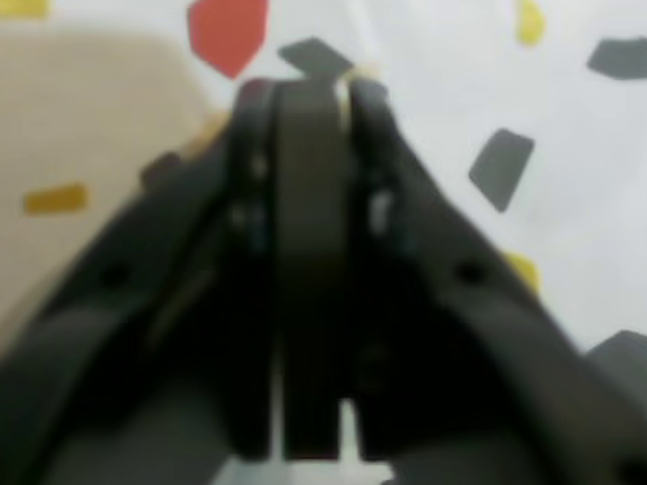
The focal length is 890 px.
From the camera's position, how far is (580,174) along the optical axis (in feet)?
0.460

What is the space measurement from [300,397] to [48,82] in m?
0.066

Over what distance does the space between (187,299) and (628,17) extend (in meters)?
0.088

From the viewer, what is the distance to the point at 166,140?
0.442 feet

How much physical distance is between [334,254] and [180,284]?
0.64 inches

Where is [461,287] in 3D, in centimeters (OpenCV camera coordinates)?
(1.3, 0.4, 8.6)

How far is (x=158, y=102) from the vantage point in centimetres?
13.4

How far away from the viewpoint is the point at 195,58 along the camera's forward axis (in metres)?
0.134

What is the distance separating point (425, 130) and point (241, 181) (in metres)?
0.047

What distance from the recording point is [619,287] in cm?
14.3

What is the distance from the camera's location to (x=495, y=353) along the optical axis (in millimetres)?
77

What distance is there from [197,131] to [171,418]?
0.057m

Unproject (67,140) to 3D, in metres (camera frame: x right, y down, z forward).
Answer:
(-0.039, -0.016, 0.133)

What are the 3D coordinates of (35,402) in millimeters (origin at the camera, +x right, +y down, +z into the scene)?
(-23, 13, 72)

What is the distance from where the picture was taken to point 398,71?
5.36 inches

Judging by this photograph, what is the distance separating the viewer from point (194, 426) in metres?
0.096

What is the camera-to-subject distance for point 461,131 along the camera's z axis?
0.138 meters
